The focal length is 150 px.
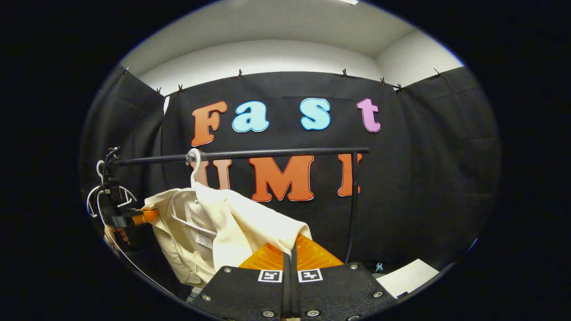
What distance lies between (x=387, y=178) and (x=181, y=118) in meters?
1.754

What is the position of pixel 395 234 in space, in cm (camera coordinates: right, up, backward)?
(102.3, -76.0, -88.7)

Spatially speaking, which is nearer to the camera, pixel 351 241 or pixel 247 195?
pixel 351 241

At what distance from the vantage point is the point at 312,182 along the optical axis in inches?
34.74

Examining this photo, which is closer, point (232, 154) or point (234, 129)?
point (232, 154)

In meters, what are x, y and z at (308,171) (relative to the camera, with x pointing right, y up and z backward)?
(0.135, -0.058, -0.881)

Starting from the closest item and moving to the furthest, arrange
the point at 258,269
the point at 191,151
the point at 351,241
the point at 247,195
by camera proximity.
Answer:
the point at 258,269, the point at 191,151, the point at 351,241, the point at 247,195

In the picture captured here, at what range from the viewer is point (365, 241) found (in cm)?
89.2

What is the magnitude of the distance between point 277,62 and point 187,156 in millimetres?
1210

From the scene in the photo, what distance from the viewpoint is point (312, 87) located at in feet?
2.986

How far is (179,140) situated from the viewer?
2.959ft

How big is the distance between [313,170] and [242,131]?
551 millimetres

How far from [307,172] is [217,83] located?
42.24 inches

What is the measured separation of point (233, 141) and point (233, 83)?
548 mm

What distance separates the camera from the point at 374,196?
904 mm

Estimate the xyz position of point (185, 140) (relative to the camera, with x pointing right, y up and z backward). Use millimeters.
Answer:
(-786, 204, -901)

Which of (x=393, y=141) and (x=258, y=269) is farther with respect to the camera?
(x=393, y=141)

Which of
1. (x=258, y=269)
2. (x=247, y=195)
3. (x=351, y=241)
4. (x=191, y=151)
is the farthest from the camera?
(x=247, y=195)

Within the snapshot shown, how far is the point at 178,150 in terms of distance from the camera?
0.904 metres

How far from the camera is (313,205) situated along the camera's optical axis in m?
0.879

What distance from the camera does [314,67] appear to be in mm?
955

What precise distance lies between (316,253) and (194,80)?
1.572 meters

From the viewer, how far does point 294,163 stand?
87.9 cm
